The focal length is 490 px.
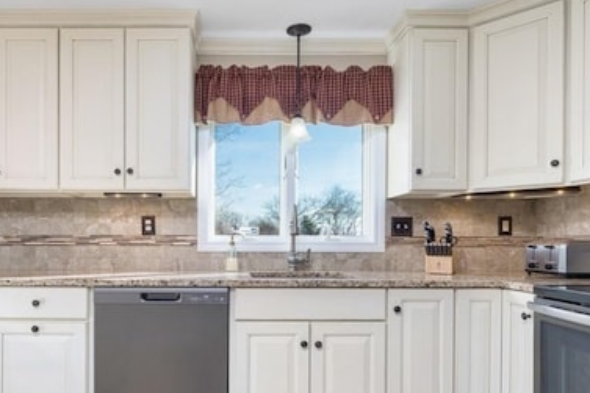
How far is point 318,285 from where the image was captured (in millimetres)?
2308

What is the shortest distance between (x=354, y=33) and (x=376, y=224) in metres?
1.11

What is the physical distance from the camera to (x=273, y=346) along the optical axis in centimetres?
227

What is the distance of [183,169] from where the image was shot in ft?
8.20

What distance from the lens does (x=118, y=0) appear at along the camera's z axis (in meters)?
2.39

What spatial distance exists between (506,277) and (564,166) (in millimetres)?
581

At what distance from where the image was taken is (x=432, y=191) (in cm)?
274

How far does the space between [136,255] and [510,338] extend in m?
1.97

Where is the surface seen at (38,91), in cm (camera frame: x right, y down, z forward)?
(-134, -55, 241)

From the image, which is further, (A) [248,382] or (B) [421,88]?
(B) [421,88]

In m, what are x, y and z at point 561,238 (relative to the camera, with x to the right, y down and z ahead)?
(1.44, 0.25, 2.92)

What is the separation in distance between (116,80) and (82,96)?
7.8 inches

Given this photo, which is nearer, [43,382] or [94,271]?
[43,382]

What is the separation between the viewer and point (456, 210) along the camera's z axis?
10.0ft

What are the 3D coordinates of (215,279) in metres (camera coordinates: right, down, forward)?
(-0.39, 0.40, 2.27)

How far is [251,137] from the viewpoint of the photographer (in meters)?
2.99

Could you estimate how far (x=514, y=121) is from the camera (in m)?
2.61

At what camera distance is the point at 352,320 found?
7.66 feet

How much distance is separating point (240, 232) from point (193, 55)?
104 centimetres

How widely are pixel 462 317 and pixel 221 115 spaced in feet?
5.41
